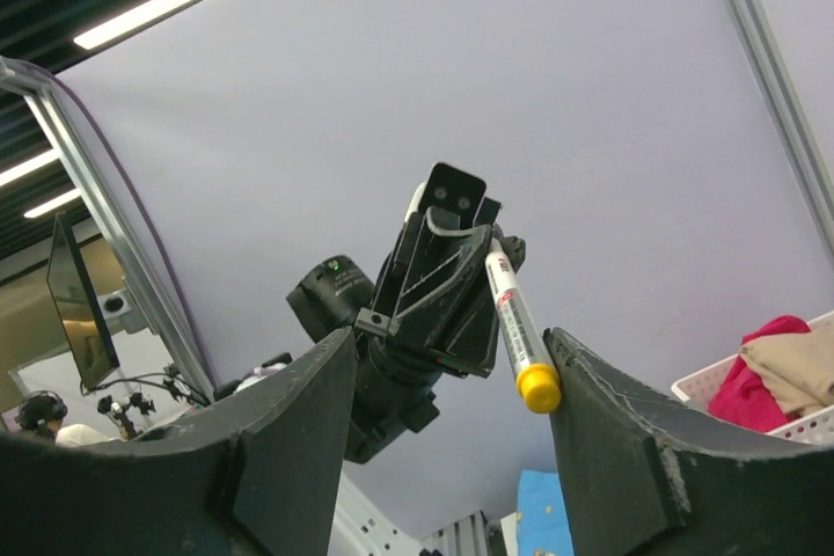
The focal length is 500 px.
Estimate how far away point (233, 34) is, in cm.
75.4
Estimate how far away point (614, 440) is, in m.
0.084
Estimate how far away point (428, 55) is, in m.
0.768
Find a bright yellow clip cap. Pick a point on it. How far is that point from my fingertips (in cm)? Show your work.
Where the fingertips would meet: at (448, 336), depth ≈ 15.0 cm
Bright yellow clip cap: at (536, 381), depth ≈ 11.9 cm
Ahead = object depth − fingertip depth = 11.9 − 15.0 = -3.1 cm
Right of the fingertips ≈ 2.1 cm
Down from the fingertips ≈ 0.7 cm
Straight-line distance = √(ahead² + right² + down²) = √((-3.1)² + 2.1² + 0.7²) = 3.8 cm
